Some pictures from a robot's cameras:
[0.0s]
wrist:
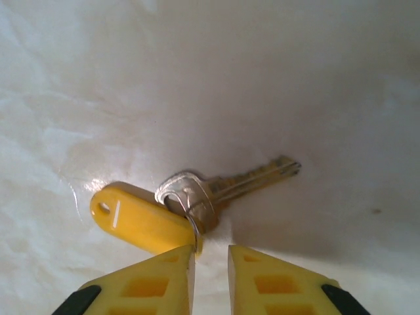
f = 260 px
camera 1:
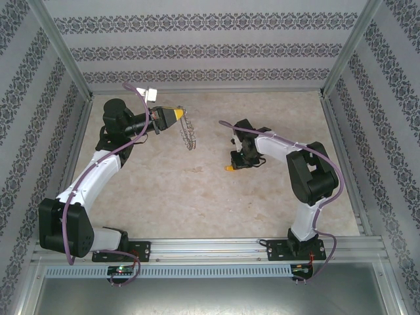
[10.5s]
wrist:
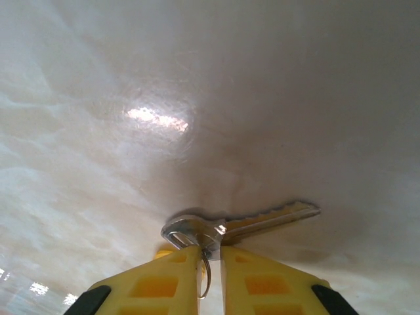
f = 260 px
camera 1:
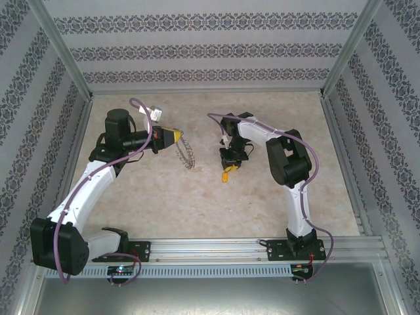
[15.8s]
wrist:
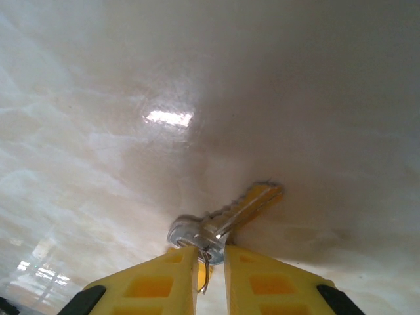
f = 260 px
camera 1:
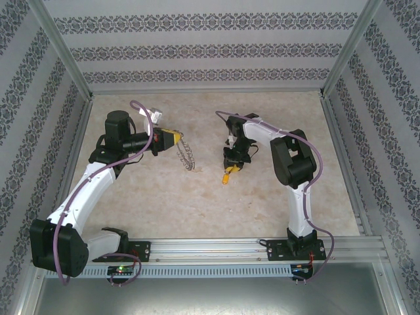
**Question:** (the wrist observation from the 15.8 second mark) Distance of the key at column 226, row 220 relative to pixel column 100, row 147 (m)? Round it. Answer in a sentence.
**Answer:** The distance of pixel column 100, row 147 from the key at column 226, row 220 is about 0.05 metres.

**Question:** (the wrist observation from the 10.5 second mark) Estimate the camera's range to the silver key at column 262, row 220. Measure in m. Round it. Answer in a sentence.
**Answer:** The distance from the camera to the silver key at column 262, row 220 comes out to 0.08 metres.

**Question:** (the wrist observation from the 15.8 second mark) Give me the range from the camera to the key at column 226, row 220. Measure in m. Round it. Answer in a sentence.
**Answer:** From where the picture was taken, the key at column 226, row 220 is about 0.08 metres away.

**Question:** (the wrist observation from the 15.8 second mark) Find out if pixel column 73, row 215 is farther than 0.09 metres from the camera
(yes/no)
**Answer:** yes

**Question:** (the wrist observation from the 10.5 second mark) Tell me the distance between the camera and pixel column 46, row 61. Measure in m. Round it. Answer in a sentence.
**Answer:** From the lens, pixel column 46, row 61 is about 0.06 metres away.

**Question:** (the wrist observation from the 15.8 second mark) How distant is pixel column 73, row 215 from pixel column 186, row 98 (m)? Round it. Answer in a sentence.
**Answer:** Going straight from pixel column 186, row 98 to pixel column 73, row 215 covers 0.09 metres.

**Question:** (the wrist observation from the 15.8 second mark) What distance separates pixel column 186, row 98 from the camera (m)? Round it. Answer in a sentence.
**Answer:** Pixel column 186, row 98 has a depth from the camera of 0.06 metres.

